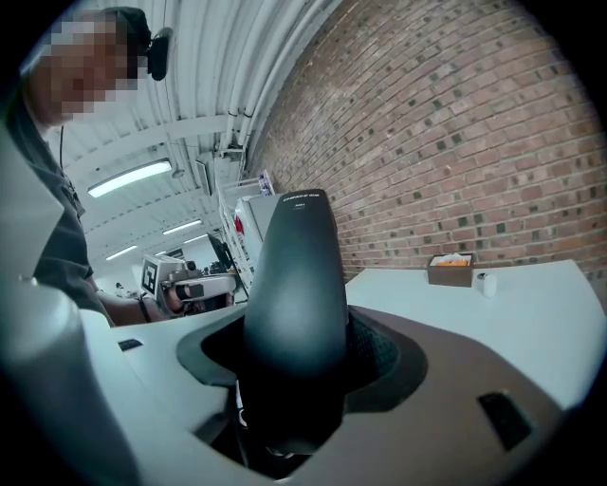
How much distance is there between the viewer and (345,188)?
3.130ft

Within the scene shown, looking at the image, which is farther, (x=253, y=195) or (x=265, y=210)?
(x=253, y=195)

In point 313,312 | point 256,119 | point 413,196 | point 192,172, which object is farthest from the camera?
point 192,172

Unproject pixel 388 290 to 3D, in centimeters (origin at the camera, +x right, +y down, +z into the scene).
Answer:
(46.2, 28.2, 65.7)

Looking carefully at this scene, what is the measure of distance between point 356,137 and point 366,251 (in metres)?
0.77

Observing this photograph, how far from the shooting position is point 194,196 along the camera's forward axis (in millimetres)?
3136

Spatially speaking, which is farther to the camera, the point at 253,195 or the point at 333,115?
the point at 253,195

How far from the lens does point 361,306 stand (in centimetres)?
63.6

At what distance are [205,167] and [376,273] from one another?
269.3 centimetres

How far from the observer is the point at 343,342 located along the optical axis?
2.78 inches

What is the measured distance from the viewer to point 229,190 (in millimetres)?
1479

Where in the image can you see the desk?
[493, 324]

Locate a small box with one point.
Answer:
(450, 271)

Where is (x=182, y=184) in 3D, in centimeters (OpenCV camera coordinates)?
(-258.4, -115.5, 250.1)

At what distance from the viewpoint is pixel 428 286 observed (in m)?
0.53

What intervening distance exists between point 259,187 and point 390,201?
4.954ft

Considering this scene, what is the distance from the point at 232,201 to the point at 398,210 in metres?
1.83

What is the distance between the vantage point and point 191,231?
432.7cm

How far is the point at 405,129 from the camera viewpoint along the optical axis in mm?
510
